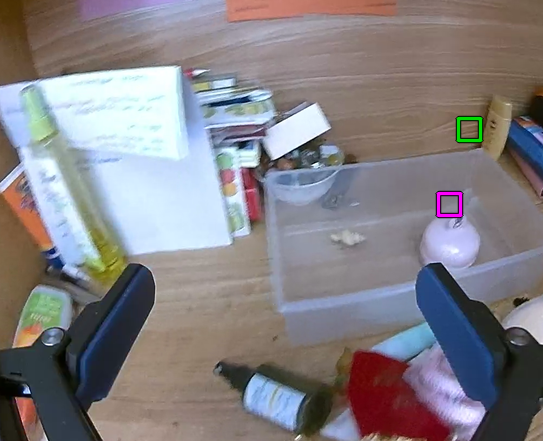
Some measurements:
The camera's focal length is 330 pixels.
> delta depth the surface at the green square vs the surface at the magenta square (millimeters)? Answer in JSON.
{"estimate_mm": 72}
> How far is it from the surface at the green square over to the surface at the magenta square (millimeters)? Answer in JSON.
{"estimate_mm": 169}
